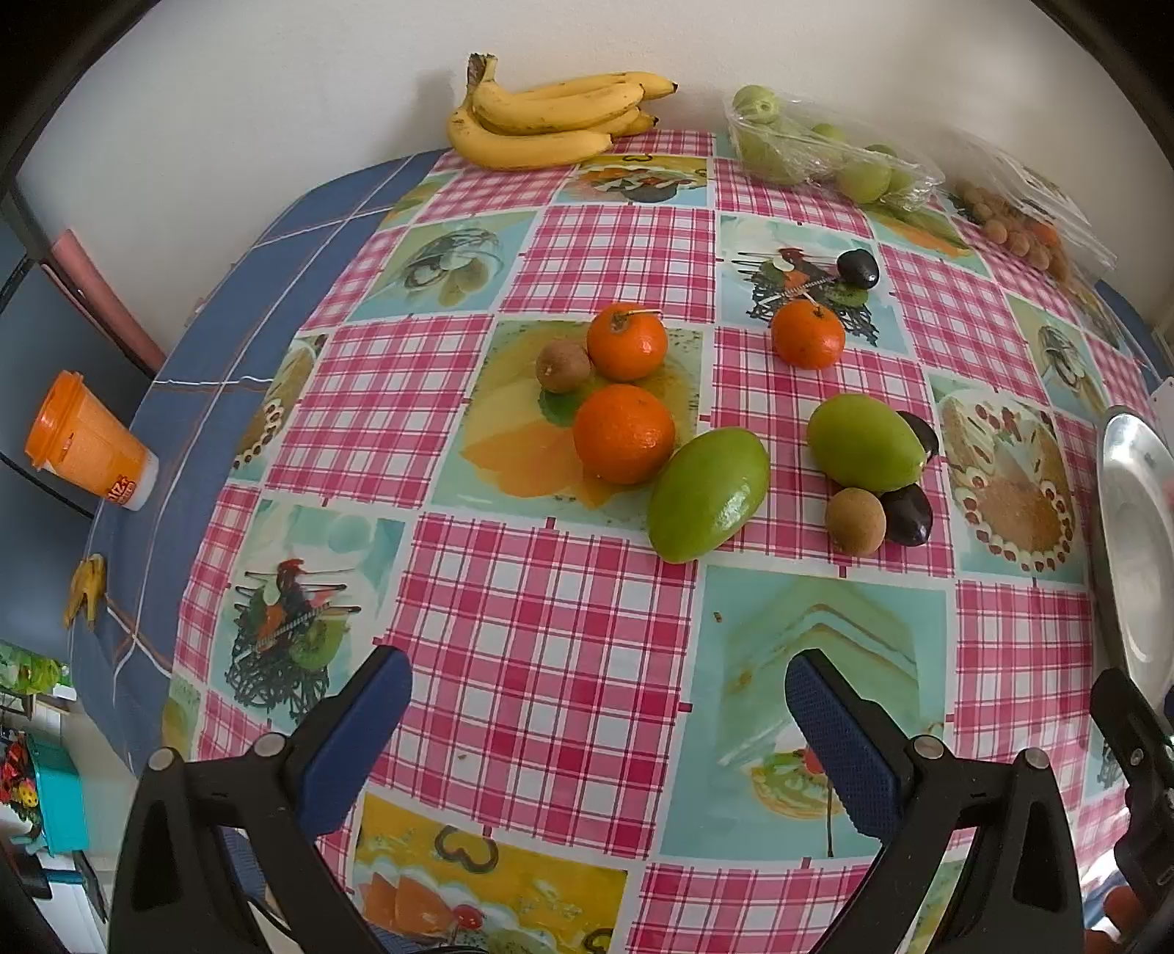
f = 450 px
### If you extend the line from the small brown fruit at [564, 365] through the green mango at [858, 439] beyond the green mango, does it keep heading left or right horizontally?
right

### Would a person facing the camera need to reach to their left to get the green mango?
yes

